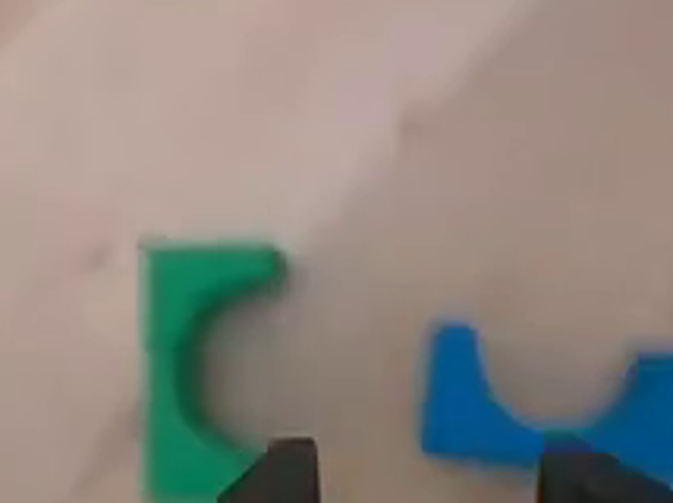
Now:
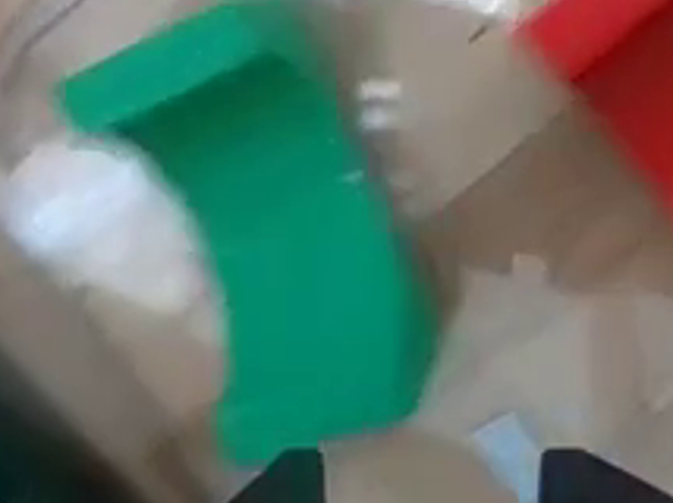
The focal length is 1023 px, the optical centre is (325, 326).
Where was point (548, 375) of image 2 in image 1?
out of view
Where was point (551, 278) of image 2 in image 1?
out of view
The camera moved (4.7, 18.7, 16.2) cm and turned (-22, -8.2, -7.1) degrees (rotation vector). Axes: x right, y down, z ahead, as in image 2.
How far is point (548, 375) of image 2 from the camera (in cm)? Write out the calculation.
In image 1: out of view, so can't triangulate
Depth ≈ 17.1 cm
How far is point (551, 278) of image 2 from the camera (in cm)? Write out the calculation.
In image 1: out of view, so can't triangulate
Depth ≈ 16.6 cm
